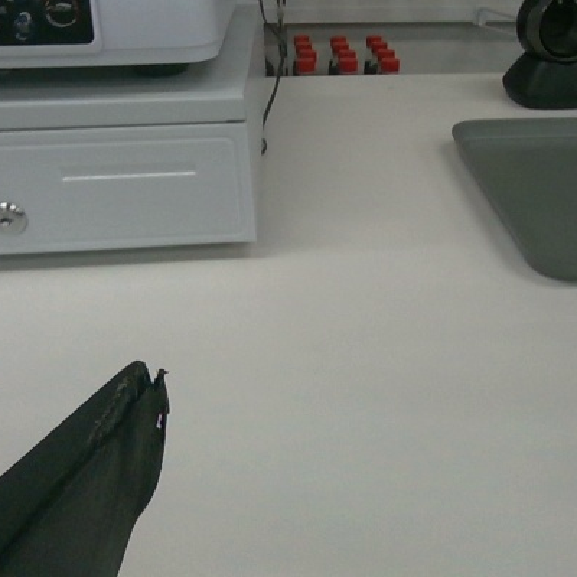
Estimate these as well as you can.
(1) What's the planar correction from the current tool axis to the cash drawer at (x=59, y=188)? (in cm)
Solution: Go 17.2 centimetres to the left and 7.9 centimetres down.
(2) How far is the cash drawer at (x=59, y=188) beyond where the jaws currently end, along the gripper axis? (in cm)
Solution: 24.3 centimetres from the fingertips.
